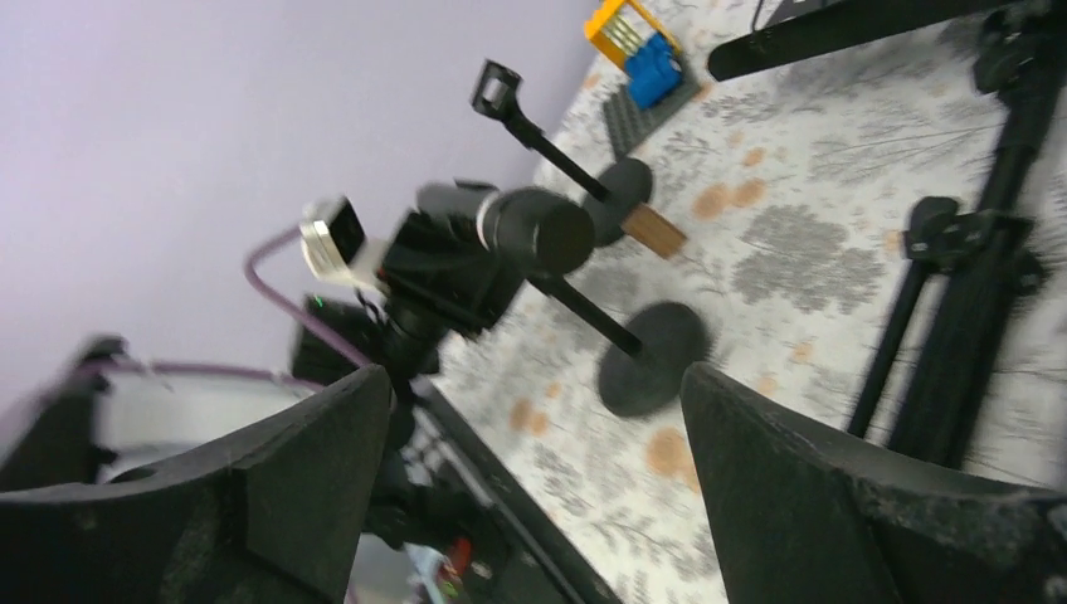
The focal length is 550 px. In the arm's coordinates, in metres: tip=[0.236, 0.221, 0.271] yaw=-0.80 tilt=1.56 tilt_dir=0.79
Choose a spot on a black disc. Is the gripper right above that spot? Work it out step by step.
Black disc: at (638, 383)
Where the gripper would land: (943, 545)
Gap right in the picture ≈ -0.164 m
Gap up in the picture ≈ 0.165 m
Picture right, in the arm's axes = (cos(yaw), sin(yaw)) = (cos(-0.80), sin(-0.80)) = (0.697, -0.717)
Picture up, in the arm's axes = (-sin(yaw), cos(yaw)) = (0.717, 0.697)
Move = gap right · picture right + gap up · picture up = -0.164 · (0.697, -0.717) + 0.165 · (0.717, 0.697) = (0.004, 0.233) m
Goal = tip + move = (0.236, 0.221) + (0.004, 0.233) = (0.240, 0.454) m
Distance to move = √(0.004² + 0.233²) = 0.233 m
Lined up (within 0.02 m)? 0.233 ≥ 0.02, so no
